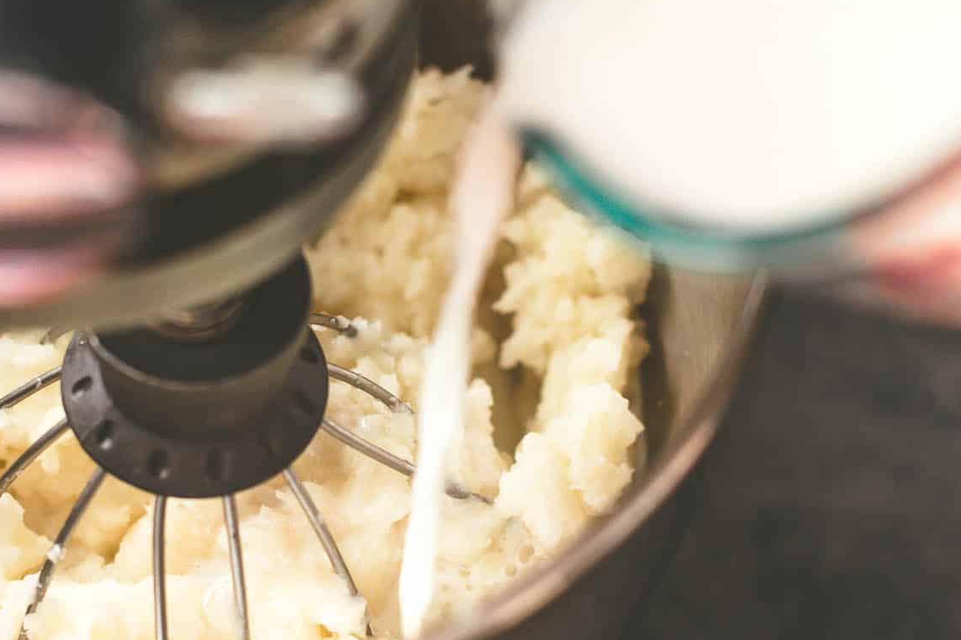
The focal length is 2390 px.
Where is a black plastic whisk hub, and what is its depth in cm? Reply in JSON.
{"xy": [203, 392], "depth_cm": 38.2}
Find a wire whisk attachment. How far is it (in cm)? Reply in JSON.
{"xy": [179, 453], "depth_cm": 39.4}
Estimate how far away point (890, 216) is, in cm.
35.3
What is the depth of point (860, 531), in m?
0.54
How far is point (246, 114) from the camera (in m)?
0.29
